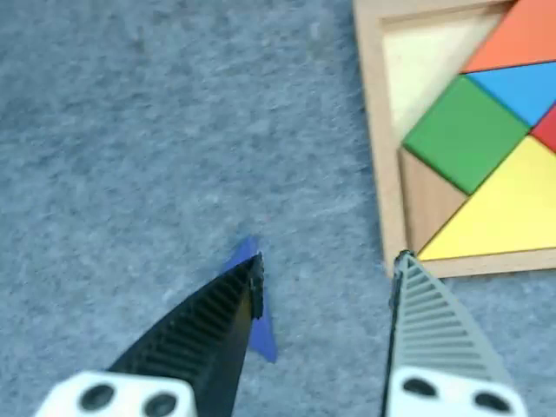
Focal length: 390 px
Query: Less than 10 cm from the camera: is that where the gray carpet @ (131, 130) is? Yes or no?
Result: no
Query: So is the surface at (531, 33) further from the camera than 22 cm, would you say? Yes or no?
Result: no
Query: How far is the surface at (217, 363) from me, looking through this camera?
Result: 8.9 cm
Query: Depth reading at the green square @ (456, 130)?
Result: 15.8 cm
Query: need distance the small light blue triangle @ (521, 87) to the green square @ (456, 130)
Result: 2.8 cm
Query: From this vantage point, how far off is the wooden tray @ (381, 130)?
Result: 16.2 cm
Query: Quick one: depth of the small light blue triangle @ (521, 87)?
Result: 15.2 cm
Query: I'm trying to figure out how much farther back the surface at (329, 312) is than the big yellow triangle @ (495, 209). Any idea?
Result: 2.6 cm
